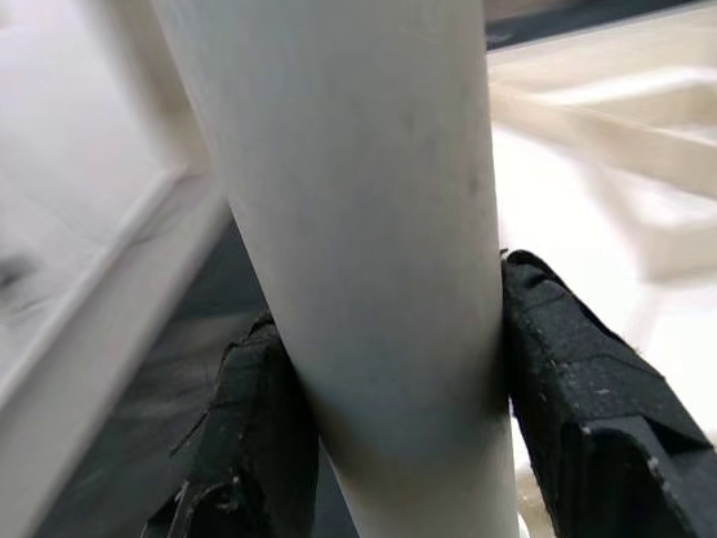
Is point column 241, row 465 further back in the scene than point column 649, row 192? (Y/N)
N

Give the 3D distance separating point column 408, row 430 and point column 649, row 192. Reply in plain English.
Looks like 12.9 inches.

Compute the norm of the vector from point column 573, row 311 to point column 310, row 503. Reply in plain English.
Close to 1.9 inches.

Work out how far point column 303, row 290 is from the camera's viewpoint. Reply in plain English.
I'd say 2.6 inches.

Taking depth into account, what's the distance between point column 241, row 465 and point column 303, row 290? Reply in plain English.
Close to 0.9 inches.

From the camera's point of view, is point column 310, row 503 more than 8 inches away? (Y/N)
N

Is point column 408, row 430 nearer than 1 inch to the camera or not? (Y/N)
N

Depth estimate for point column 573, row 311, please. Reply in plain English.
It's about 2.9 inches away.

